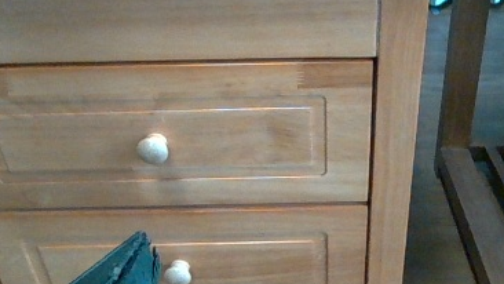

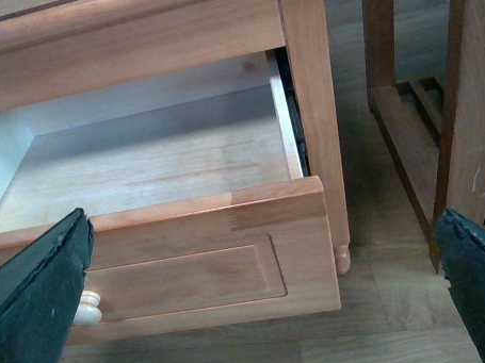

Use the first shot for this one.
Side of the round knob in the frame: left.
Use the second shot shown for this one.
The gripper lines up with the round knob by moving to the left.
